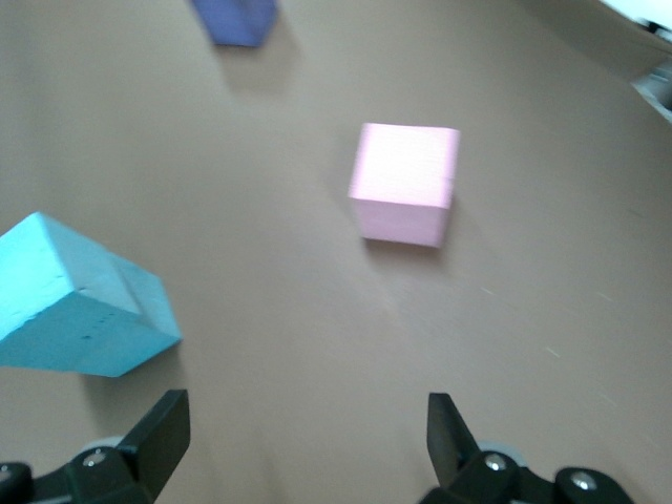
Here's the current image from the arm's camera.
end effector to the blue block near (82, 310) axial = 2.8 in.
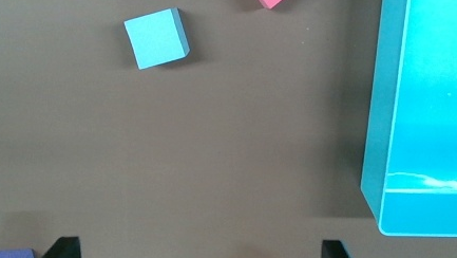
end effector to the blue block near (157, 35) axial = 13.2 in.
